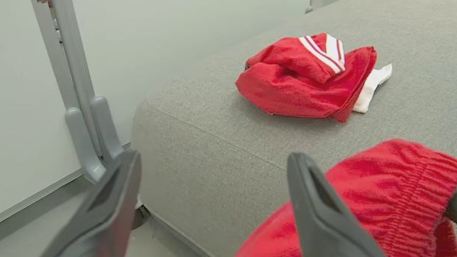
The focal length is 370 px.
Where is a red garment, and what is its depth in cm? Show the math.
Pixel: (302, 81)
Endpoints: (245, 67), (364, 81)
Apparent size = sqrt((364 - 245)**2 + (81 - 67)**2) = 120 px
Real size ~ 14.9 cm
Depth = focal length * real size / apparent size = 370 * 14.9 / 120 = 45.9 cm
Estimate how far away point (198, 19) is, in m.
1.021
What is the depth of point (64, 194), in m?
0.937
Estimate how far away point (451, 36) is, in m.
0.703
